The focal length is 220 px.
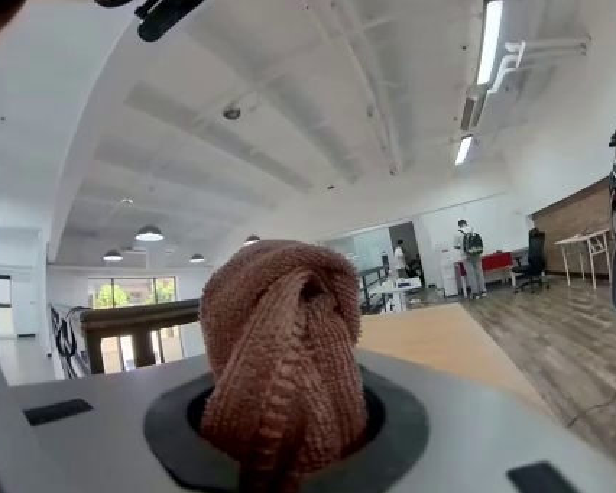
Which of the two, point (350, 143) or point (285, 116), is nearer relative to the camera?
point (285, 116)

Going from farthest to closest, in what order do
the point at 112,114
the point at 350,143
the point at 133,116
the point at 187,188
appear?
1. the point at 187,188
2. the point at 350,143
3. the point at 133,116
4. the point at 112,114

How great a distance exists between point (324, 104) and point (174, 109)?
2.455 m

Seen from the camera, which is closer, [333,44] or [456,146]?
[333,44]

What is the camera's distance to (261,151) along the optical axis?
14.631 ft

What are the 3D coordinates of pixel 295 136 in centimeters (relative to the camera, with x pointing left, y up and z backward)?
(22.1, 220.7, -410.4)

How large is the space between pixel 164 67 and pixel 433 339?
3.790 meters

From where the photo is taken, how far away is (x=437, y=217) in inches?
214.03

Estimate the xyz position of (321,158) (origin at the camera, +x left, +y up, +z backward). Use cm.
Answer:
(-35.5, 212.6, -507.5)

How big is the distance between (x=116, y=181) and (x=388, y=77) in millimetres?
6012

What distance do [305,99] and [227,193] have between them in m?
3.783

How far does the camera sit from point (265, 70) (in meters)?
2.402

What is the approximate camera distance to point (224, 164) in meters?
4.586

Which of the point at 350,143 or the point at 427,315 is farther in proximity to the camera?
the point at 350,143

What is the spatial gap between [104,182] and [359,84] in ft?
19.236

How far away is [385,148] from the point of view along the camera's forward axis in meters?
4.487

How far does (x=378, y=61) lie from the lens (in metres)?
2.303

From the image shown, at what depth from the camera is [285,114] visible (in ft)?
10.812

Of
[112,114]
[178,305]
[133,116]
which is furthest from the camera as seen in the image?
[133,116]

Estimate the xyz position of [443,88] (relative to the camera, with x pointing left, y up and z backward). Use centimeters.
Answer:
(-222.0, 247.6, -278.0)

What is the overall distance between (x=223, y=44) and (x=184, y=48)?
0.506 metres

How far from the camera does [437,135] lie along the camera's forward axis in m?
4.158

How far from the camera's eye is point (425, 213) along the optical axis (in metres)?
5.596
